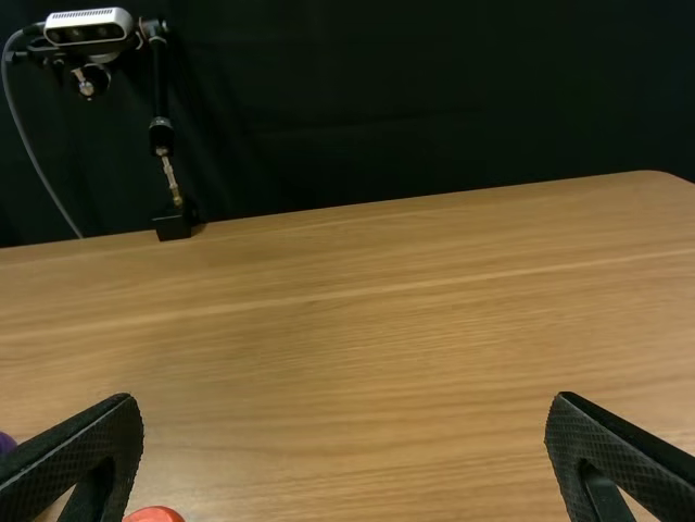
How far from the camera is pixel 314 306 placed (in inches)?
16.19

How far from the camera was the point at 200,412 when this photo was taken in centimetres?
31.0

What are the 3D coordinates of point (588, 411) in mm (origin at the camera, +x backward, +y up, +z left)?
(-79, -28, -47)

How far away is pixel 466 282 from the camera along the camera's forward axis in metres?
0.415

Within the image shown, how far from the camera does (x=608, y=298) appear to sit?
14.47 inches

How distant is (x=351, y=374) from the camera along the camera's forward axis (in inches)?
12.81

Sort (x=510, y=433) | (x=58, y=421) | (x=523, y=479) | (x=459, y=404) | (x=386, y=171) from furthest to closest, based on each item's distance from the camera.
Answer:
(x=386, y=171), (x=58, y=421), (x=459, y=404), (x=510, y=433), (x=523, y=479)

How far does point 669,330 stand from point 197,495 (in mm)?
362

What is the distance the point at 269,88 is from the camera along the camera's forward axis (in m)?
0.642

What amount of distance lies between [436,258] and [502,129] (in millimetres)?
336

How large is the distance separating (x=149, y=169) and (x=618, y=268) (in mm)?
668

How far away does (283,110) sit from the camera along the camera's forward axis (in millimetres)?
658

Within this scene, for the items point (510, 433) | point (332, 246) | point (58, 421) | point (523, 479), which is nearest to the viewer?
point (523, 479)

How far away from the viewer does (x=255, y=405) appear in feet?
1.017

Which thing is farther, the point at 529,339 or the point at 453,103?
the point at 453,103

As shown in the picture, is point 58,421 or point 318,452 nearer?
point 318,452

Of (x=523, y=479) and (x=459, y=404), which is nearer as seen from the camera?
(x=523, y=479)

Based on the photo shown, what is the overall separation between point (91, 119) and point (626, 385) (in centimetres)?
75.1

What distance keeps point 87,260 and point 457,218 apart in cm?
49.4

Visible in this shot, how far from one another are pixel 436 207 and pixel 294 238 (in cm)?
19.9

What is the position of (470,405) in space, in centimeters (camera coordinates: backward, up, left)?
(-28.7, -9.7, -8.9)

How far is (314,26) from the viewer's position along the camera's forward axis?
60.1 centimetres

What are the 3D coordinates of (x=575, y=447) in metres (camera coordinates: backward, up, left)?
(-0.082, -0.037, -0.046)
